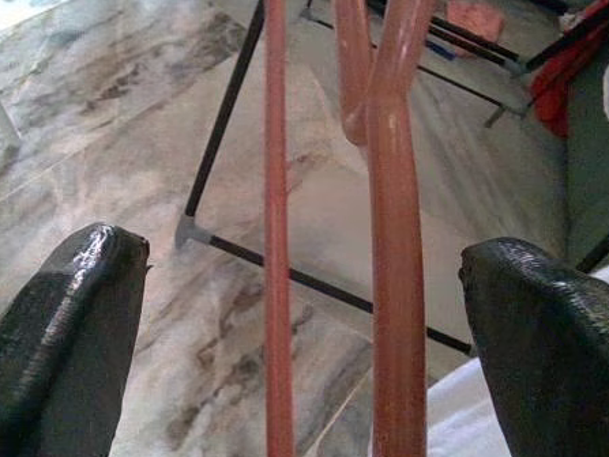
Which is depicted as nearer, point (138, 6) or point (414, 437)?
point (414, 437)

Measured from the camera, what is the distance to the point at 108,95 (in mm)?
949

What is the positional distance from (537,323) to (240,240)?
32.42 inches

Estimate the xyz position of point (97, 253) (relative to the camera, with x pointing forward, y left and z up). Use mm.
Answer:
(79, 30, -4)

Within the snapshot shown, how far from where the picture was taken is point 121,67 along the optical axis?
988 mm

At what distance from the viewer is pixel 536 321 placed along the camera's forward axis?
3.15 inches

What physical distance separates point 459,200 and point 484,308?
101.3cm

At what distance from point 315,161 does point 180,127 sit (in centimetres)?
25.0

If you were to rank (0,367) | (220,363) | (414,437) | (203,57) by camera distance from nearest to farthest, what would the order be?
(0,367), (414,437), (220,363), (203,57)

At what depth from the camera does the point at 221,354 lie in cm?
78.7

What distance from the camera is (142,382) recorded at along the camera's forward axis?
2.398ft

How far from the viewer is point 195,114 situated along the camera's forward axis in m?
0.987

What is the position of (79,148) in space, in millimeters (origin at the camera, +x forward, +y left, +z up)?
(879, 368, 131)

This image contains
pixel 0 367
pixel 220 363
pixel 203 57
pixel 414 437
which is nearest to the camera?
pixel 0 367

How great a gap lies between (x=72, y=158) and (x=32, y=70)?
0.199 metres

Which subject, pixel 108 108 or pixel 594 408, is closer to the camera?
pixel 594 408

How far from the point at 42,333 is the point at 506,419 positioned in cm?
7.2

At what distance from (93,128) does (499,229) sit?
0.756 meters

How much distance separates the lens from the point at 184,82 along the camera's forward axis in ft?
3.337

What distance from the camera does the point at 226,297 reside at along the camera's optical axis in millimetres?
832

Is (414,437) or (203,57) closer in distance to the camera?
(414,437)

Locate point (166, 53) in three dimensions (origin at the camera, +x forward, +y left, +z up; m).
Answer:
(1.038, 0.263, 0.334)

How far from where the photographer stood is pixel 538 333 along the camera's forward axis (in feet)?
0.260
